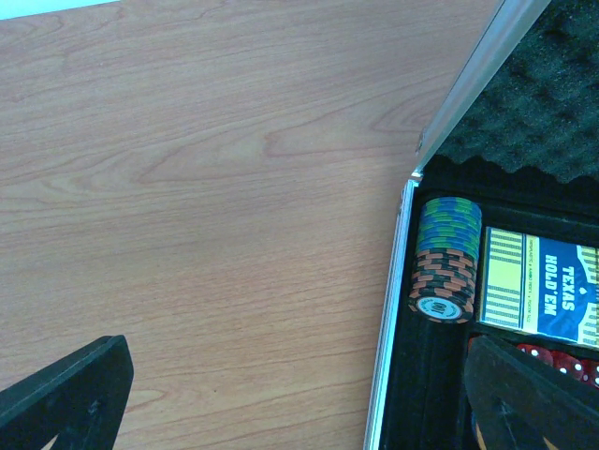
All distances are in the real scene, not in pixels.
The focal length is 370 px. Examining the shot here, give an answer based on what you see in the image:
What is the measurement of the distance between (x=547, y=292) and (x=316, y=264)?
15.1 centimetres

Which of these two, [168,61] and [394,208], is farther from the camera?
[168,61]

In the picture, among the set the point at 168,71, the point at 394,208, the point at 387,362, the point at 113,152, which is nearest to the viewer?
the point at 387,362

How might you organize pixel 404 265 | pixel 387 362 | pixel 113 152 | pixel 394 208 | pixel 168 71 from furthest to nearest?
1. pixel 168 71
2. pixel 113 152
3. pixel 394 208
4. pixel 404 265
5. pixel 387 362

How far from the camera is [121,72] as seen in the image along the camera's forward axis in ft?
1.120

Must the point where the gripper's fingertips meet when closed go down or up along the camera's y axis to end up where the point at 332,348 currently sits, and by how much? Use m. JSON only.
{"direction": "down", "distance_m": 0.049}

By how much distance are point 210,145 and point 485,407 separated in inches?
10.88

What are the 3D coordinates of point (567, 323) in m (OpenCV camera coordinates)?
(0.168, 0.060, 0.224)

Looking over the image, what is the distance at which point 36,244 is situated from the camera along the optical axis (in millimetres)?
287

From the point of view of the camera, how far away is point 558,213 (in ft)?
0.767

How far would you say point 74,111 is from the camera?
0.329 metres

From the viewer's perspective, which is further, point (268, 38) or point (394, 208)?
point (268, 38)

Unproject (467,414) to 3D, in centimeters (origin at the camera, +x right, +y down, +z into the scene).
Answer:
(10.3, 11.3, 21.9)

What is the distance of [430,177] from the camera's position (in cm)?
24.8

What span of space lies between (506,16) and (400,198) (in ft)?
0.524

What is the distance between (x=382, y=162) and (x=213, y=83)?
0.168 meters

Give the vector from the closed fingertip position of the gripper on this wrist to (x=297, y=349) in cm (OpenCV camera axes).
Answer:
(0.0, 5.0, 15.7)

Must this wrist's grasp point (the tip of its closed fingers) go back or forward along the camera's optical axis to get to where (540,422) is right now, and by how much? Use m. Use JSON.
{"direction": "back", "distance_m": 0.029}

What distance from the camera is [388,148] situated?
300 mm

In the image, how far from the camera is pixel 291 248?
0.276 metres

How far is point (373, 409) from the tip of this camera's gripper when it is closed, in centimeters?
14.7

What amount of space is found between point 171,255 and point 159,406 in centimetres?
10.5

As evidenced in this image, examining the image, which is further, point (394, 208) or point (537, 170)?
point (394, 208)

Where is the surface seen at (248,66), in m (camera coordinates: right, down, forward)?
(-0.044, -0.148, 0.336)

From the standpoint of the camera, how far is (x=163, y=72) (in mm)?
338

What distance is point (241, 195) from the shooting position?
29.3cm

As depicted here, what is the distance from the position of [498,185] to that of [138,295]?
0.866 ft
